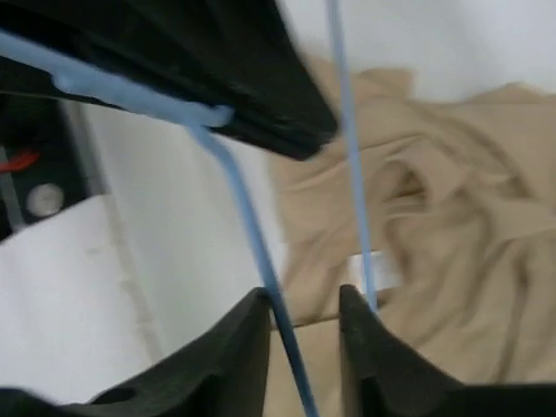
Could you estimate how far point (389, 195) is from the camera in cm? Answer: 36.8
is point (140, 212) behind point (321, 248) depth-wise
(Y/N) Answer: Y.
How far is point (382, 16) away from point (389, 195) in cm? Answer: 18.1
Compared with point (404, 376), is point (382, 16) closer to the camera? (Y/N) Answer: N.
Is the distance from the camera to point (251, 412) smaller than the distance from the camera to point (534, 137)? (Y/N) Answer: Y.
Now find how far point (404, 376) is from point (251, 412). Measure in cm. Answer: 4.4
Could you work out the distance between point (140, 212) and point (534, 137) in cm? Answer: 33.2
